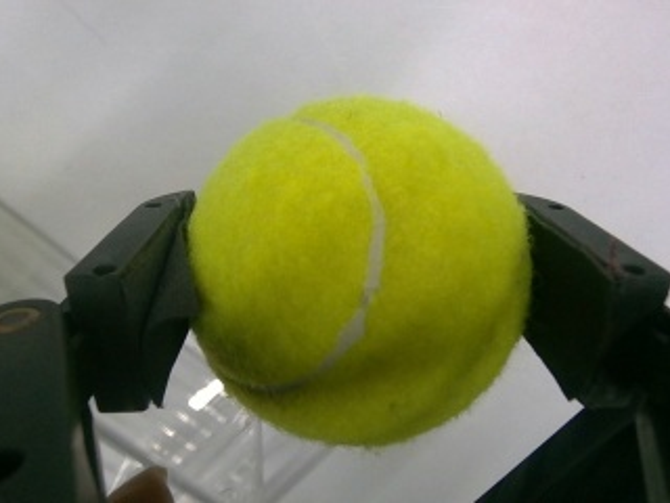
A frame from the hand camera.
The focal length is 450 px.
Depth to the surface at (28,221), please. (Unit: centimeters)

17.0 cm

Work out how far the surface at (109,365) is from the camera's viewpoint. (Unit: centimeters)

7.5 cm

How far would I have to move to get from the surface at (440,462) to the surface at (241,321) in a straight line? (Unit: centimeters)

19.3 cm

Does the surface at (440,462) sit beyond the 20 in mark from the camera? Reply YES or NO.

NO

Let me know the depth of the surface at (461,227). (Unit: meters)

0.075 m

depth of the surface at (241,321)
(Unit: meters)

0.079 m

